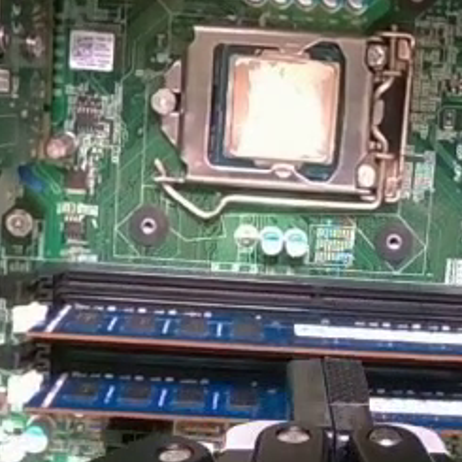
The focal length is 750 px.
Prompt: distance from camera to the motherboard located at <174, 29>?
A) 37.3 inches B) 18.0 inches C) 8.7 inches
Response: C

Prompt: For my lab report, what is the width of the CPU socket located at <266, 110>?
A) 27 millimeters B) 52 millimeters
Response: B

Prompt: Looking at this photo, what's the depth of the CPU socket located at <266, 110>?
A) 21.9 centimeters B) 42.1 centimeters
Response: A

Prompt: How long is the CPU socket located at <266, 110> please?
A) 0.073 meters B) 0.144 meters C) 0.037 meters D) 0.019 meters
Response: A

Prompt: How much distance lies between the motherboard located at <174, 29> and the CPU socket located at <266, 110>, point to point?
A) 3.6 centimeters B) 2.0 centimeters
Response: A

